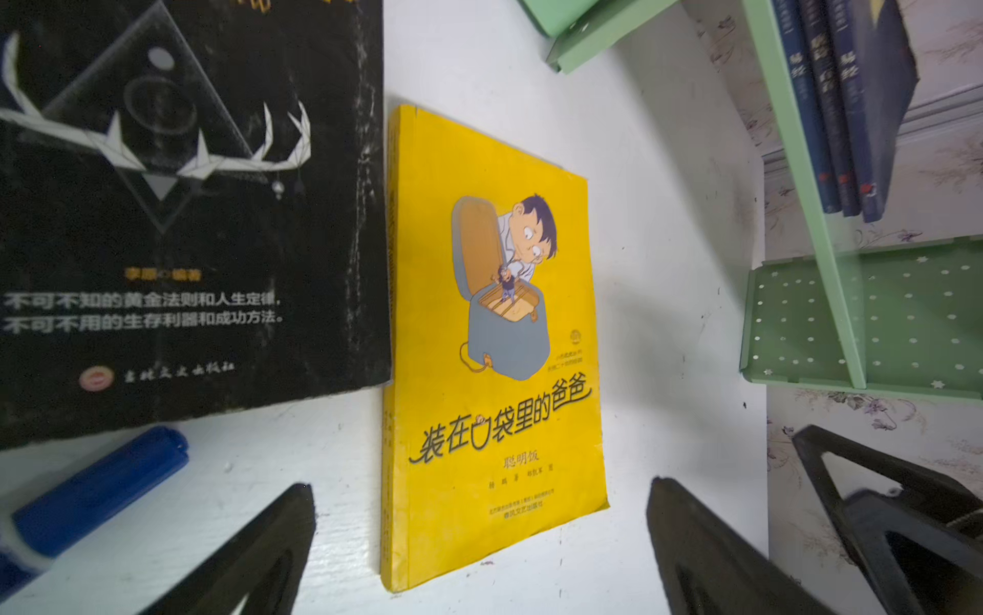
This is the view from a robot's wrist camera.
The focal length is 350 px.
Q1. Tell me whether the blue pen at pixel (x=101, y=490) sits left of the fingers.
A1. Yes

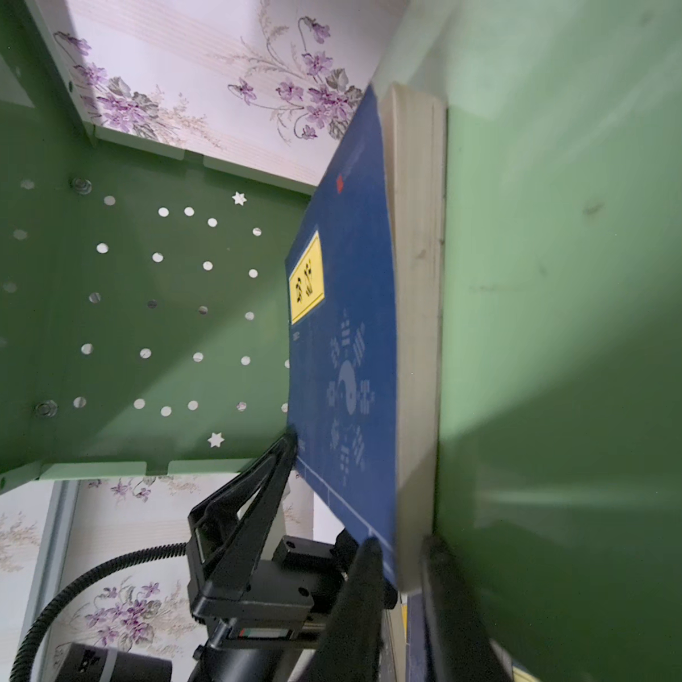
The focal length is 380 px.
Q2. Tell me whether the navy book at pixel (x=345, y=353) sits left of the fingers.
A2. Yes

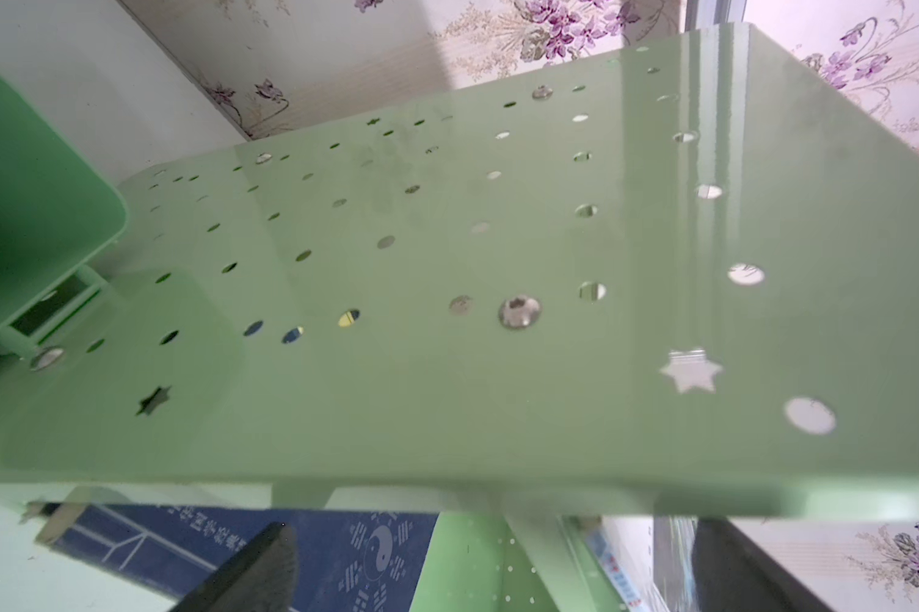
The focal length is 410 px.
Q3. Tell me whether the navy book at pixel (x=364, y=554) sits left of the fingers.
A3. Yes

